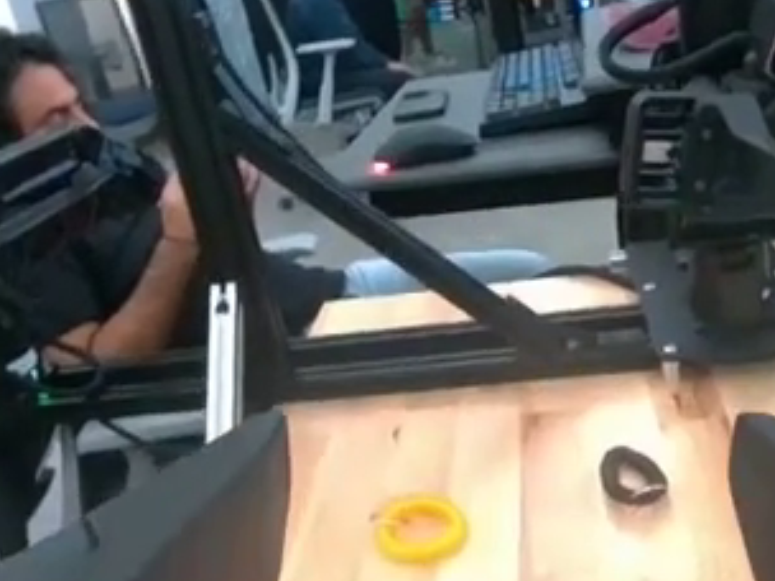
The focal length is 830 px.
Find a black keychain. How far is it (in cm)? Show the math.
Location: (625, 457)
Edges: (600, 476), (666, 476)
Size in the image = 666 − 600 = 66 px
True size ≈ 3.9 cm
Depth = focal length × true size ÷ size in the image = 830 × 3.9 ÷ 66 = 49.0 cm
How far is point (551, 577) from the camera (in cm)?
44.8
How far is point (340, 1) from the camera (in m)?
3.78
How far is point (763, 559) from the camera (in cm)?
9.6
